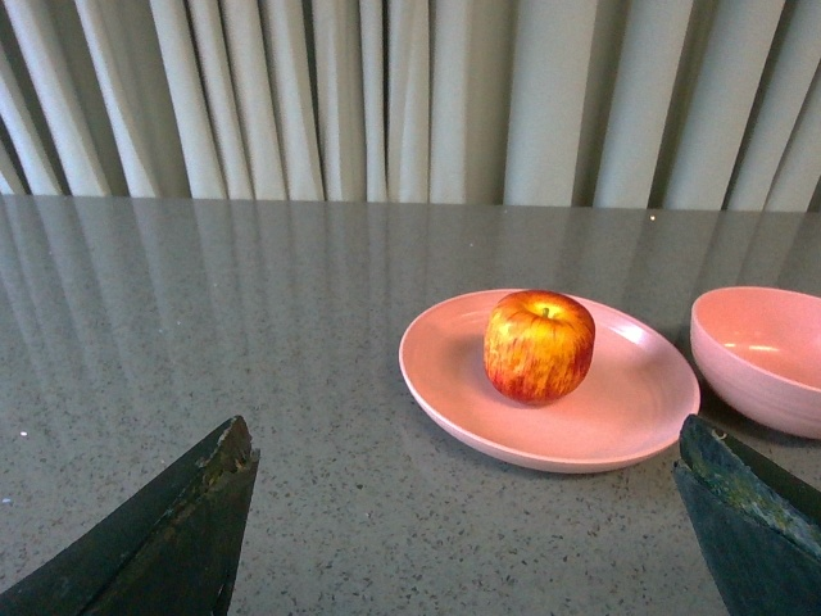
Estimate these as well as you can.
Tell me the distance from the viewpoint to the plate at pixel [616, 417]. Round it. Don't use digits.
thirty-three centimetres
Please say if the apple is on the left or right of the tool.
right
Say how far the tool tip is from the bowl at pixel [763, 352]. Round it. Don't use digits.
thirty-eight centimetres
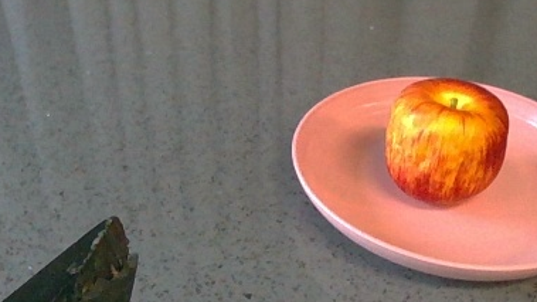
Tell me the distance from the viewpoint to the apple. Round it. Don't use digits.
thirty centimetres
Please say if the apple is on the left or right of the tool.
right
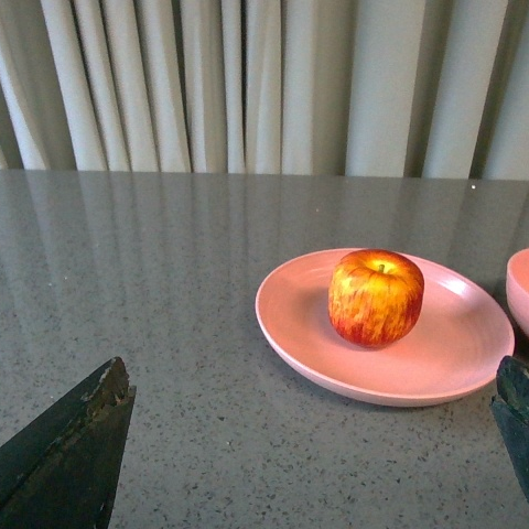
Tell me the distance from the viewpoint to the plate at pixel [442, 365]. Round it. Don't use digits.
thirty-two centimetres
Please say if the plate is on the left or right of the tool.
right
